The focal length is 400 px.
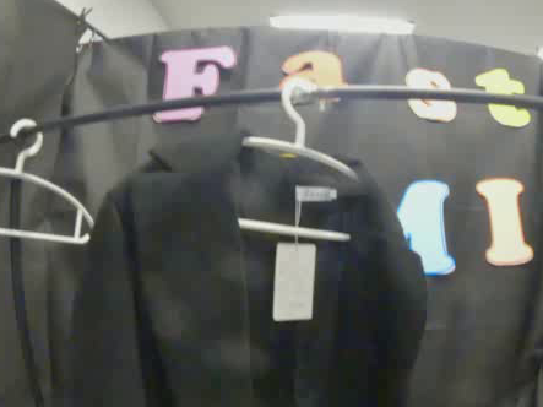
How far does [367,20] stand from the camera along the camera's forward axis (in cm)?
305.7

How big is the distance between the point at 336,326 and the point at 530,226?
96.5cm

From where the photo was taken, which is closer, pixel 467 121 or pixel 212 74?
pixel 467 121

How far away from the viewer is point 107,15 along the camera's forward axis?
2368 millimetres

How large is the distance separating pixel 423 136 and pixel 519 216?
43.1cm

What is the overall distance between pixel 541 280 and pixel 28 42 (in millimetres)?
1995

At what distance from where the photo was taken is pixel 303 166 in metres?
0.448

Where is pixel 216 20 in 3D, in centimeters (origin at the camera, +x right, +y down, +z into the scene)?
(-52.6, -200.3, 335.2)

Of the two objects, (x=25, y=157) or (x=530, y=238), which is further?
(x=530, y=238)

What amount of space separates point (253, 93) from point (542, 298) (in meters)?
1.127

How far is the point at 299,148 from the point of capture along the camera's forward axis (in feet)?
1.455

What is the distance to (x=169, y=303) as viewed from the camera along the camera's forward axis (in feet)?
1.035

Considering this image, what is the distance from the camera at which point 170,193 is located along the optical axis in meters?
0.332

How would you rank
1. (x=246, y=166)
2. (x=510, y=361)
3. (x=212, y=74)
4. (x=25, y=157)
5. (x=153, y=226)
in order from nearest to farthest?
(x=153, y=226) < (x=246, y=166) < (x=25, y=157) < (x=510, y=361) < (x=212, y=74)

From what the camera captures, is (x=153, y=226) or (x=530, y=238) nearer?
(x=153, y=226)

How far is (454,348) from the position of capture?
0.992 meters

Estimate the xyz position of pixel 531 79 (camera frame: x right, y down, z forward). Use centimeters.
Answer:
(105.7, -62.4, 128.9)

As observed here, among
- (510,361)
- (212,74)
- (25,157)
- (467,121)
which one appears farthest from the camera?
(212,74)

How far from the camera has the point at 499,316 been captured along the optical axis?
100.7 centimetres

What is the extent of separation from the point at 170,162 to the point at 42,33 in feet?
4.533

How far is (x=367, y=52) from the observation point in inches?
53.67

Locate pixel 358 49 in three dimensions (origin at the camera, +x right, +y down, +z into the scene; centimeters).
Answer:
(32.4, -67.6, 137.1)

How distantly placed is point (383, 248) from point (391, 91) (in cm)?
21.3
